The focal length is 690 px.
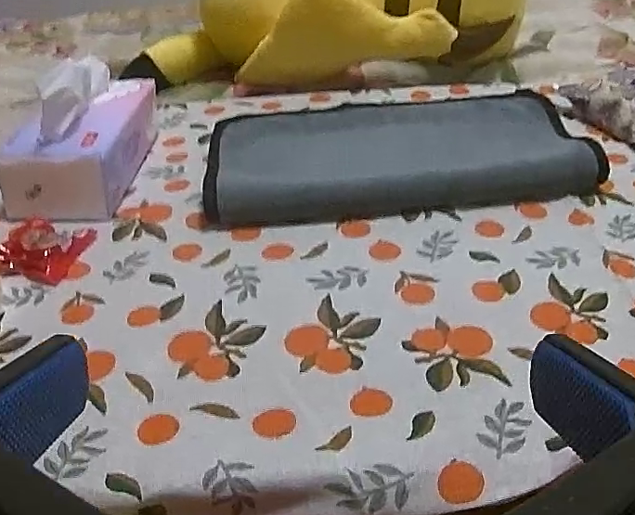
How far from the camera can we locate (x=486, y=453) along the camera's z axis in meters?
0.303

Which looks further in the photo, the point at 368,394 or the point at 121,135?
the point at 121,135

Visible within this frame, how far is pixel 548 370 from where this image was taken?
0.437ft

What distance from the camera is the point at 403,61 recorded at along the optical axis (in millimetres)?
769

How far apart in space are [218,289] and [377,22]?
1.230 feet

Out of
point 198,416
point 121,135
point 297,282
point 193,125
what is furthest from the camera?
point 193,125

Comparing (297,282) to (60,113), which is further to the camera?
(60,113)

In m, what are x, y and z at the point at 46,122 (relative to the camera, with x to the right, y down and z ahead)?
(-0.195, -0.093, 0.463)

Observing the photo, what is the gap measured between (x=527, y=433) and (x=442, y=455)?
43 millimetres

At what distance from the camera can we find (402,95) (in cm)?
67.3

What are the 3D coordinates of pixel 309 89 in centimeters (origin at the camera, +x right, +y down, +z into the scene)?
(-0.8, -18.1, 73.2)

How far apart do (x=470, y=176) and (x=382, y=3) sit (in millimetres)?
325

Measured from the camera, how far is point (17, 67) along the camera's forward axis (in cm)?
84.5

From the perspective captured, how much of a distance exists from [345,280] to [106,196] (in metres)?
0.189

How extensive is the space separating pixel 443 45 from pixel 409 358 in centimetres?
45.7

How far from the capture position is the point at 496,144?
535 millimetres

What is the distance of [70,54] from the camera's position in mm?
896

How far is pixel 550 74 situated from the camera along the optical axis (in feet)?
2.484

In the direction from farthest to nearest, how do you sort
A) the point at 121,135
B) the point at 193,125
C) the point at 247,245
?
the point at 193,125
the point at 121,135
the point at 247,245

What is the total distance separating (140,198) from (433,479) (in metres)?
0.328

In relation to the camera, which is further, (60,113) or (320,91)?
(320,91)

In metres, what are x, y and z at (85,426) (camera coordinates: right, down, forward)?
(-0.114, 0.086, 0.324)

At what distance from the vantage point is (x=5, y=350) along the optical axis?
37.5 cm
